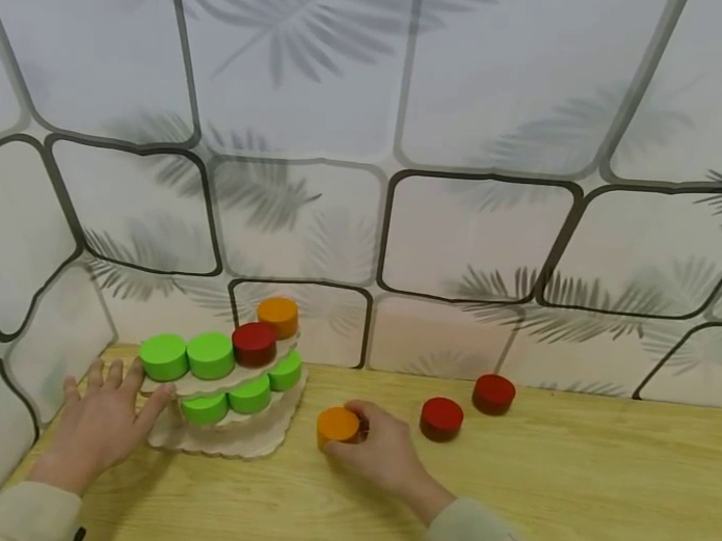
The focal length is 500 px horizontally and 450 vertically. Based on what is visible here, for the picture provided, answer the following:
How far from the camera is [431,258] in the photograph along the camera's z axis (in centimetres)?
58.5

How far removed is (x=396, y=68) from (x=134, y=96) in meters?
0.252

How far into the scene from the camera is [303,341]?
2.392 feet

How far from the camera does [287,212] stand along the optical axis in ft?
1.839

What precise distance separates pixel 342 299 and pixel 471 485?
0.298 metres

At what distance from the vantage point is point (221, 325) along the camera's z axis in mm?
697

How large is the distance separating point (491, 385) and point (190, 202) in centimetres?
47.8

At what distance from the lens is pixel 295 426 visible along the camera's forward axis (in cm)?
64.6

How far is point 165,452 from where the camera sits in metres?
0.603

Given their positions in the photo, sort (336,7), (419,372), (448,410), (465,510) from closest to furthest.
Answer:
(336,7)
(465,510)
(448,410)
(419,372)

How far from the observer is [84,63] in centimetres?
45.4

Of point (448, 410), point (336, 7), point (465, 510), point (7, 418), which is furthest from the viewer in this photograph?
point (448, 410)

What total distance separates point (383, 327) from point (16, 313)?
44.0 centimetres

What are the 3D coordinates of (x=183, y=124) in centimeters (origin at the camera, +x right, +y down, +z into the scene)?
(-17.7, -16.2, 48.6)

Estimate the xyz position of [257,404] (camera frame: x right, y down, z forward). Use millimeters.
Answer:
(-126, 181, 601)

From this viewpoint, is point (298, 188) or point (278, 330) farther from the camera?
point (278, 330)

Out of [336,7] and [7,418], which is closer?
[336,7]

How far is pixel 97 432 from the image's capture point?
1.558ft

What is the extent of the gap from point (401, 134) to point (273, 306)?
0.961ft

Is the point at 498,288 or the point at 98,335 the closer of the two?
the point at 498,288

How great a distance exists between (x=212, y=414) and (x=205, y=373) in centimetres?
6.3

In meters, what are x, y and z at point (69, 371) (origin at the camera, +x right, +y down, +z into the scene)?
(-0.394, 0.152, 0.647)

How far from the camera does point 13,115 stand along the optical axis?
484 millimetres
